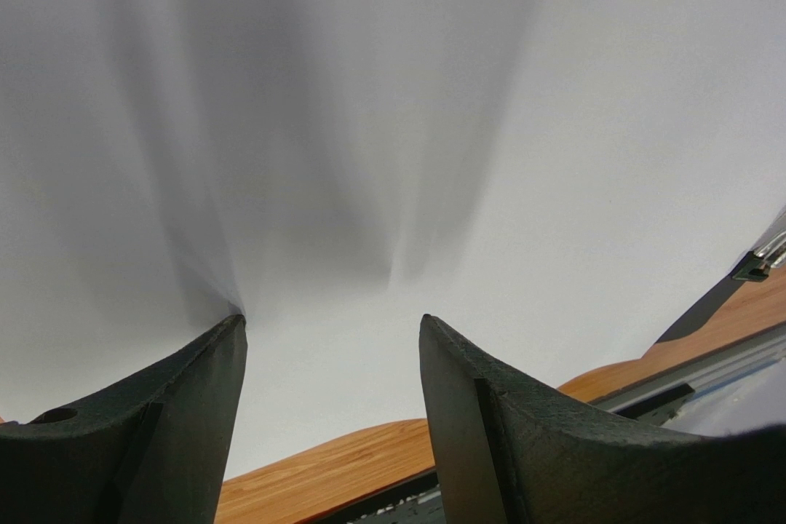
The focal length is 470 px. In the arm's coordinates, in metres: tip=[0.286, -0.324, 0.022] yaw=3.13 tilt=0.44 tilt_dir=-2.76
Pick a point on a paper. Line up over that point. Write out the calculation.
Paper: pixel (337, 168)
Where the gripper would land: (316, 303)
Error right in the image ≈ 0.005 m
Error up in the image ≈ 0.051 m
Image right, in the arm's axes = (cos(yaw), sin(yaw)) = (cos(3.13), sin(3.13)) = (-1.000, 0.012)
Image up, in the arm's axes = (-sin(yaw), cos(yaw)) = (-0.012, -1.000)
Move = error right × image right + error up × image up = 0.005 × (-1.000, 0.012) + 0.051 × (-0.012, -1.000) = (-0.006, -0.051) m
New position = tip + move = (0.286, -0.324) + (-0.006, -0.051) = (0.280, -0.375) m
Distance to move = √((-0.006)² + (-0.051)²) = 0.051 m
Already lined up (within 0.02 m)? 0.051 ≥ 0.02, so no
